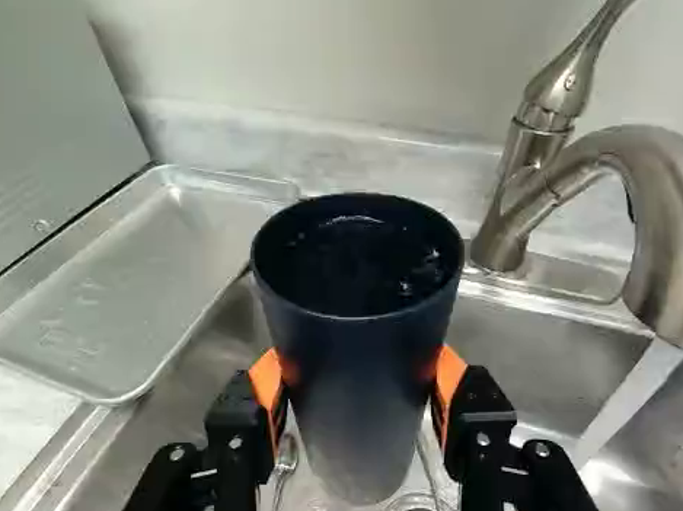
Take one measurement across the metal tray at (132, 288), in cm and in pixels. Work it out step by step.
Actual span ~ 33.2 cm
Edge pixels: (26, 368), (277, 181)
Span in pixels = sqrt((277 - 26)**2 + (368 - 181)**2) = 313 px
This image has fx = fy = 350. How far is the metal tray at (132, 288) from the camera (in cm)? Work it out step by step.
Depth = focal length * actual span / span in pixels = 350 * 33.2 / 313 = 37.1 cm
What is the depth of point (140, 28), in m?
0.427
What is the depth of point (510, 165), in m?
0.296
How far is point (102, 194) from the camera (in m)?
0.435
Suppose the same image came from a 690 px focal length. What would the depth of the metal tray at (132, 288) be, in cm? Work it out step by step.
Depth = focal length * actual span / span in pixels = 690 * 33.2 / 313 = 73.2 cm
